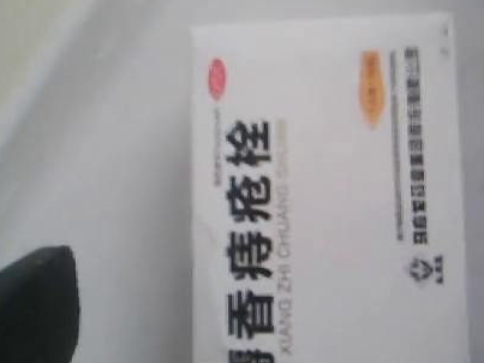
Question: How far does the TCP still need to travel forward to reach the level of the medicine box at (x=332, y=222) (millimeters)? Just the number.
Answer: 6

